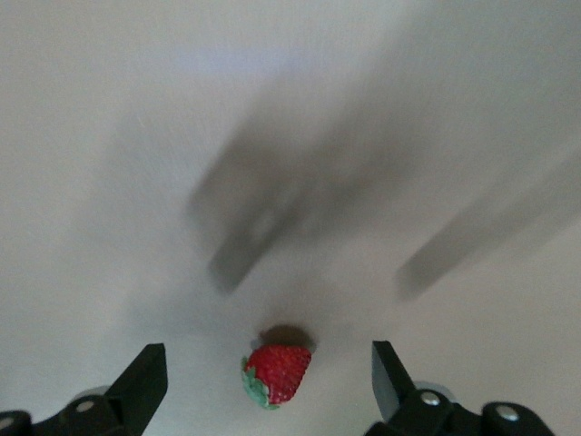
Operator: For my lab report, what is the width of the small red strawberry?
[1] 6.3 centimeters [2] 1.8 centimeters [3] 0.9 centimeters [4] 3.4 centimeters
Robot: 4
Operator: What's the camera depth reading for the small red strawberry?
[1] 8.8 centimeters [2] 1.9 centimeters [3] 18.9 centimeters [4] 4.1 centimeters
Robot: 3
